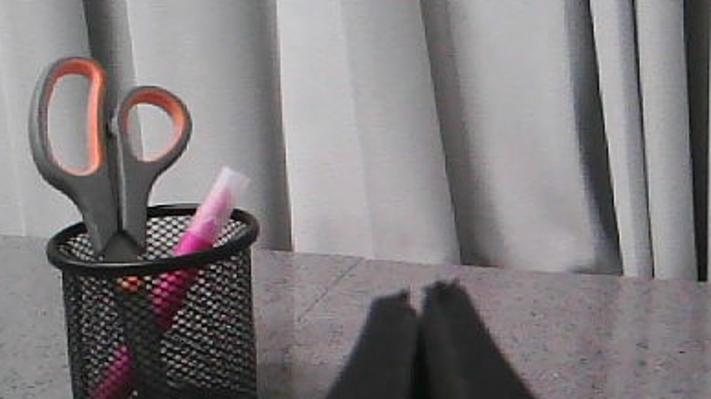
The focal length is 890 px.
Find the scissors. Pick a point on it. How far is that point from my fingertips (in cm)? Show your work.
Where the fingertips would meet: pixel (427, 358), depth ≈ 11.7 cm
Scissors: pixel (109, 189), depth ≈ 42.5 cm
Forward = object depth - fingertip depth = 42.5 - 11.7 = 30.8 cm
Right of the fingertips ≈ -14.8 cm
Down from the fingertips ≈ 0.3 cm
Distance = sqrt(forward^2 + right^2 + down^2) = sqrt(30.8^2 + (-14.8)^2 + 0.3^2) = 34.2 cm
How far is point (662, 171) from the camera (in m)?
0.612
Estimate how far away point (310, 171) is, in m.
0.672
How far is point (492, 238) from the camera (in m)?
0.677
